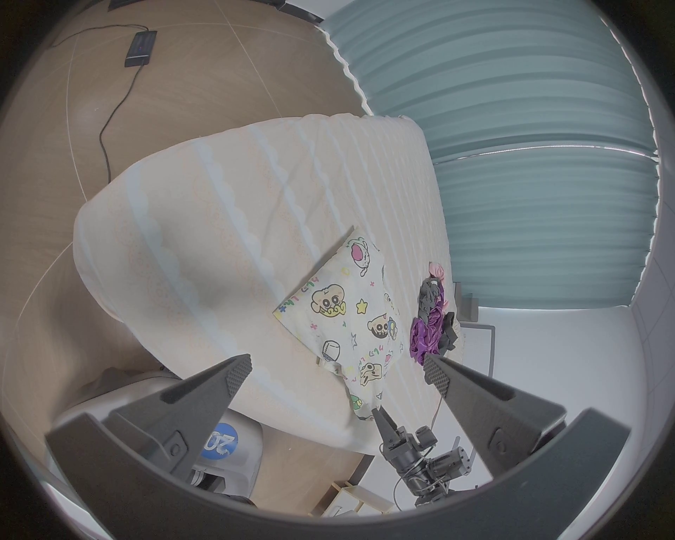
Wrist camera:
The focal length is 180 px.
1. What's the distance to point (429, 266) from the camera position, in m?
0.736
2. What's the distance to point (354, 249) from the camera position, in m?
0.256
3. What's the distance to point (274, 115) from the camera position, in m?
0.624
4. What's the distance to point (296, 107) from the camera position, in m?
0.712
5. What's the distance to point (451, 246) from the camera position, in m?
1.663
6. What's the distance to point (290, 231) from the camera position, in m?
0.212
